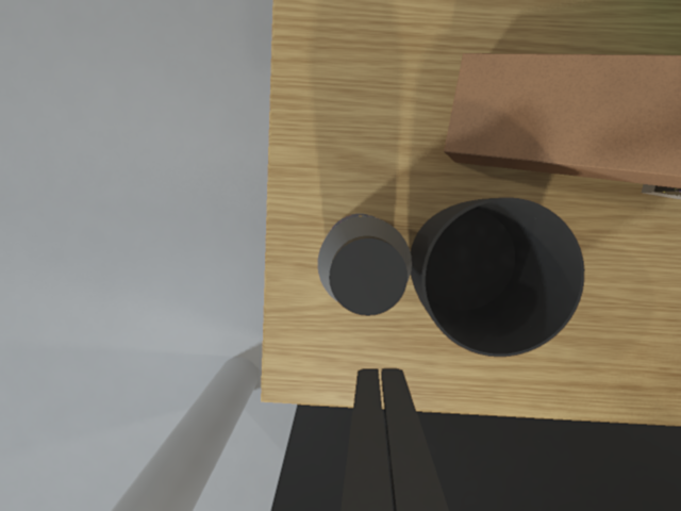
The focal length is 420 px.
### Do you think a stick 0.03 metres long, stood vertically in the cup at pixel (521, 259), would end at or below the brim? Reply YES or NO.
YES

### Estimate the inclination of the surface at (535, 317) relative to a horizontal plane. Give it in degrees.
89°

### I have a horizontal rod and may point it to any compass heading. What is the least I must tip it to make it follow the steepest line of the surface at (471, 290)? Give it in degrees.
0°

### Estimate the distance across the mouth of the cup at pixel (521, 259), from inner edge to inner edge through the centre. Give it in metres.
0.07 metres

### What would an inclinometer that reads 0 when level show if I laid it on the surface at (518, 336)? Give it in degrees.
89°

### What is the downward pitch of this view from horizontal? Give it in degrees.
83°

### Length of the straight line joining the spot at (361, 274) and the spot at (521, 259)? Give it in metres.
0.14 metres

